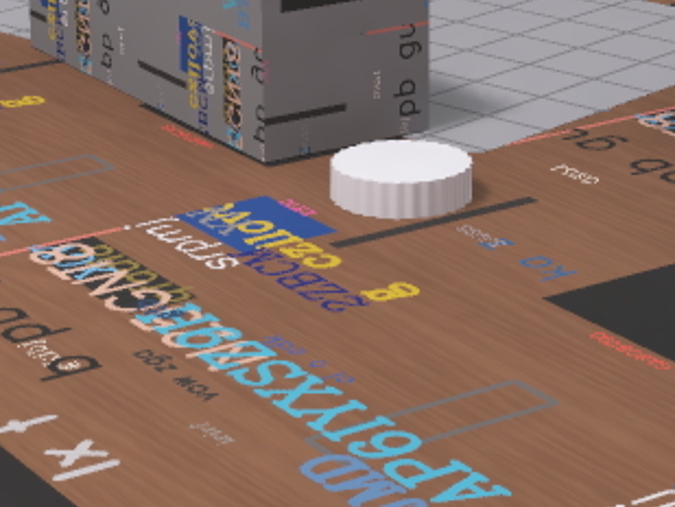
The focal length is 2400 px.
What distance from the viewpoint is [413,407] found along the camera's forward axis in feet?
2.27

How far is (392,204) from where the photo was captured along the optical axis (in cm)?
84.6

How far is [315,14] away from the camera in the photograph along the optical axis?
90.0 cm

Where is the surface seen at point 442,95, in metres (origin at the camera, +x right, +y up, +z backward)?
(0.043, 0.065, -0.992)

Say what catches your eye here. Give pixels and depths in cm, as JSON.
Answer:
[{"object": "box", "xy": [232, 14], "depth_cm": 90.6}, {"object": "cap", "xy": [400, 180], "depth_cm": 84.6}]

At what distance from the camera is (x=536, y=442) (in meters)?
0.67

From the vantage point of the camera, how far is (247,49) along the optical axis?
901 millimetres

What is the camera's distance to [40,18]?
105.6 centimetres

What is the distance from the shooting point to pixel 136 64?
3.227ft

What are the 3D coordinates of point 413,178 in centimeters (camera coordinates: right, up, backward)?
(2.7, 2.7, -84.8)

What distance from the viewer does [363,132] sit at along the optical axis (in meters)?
0.93
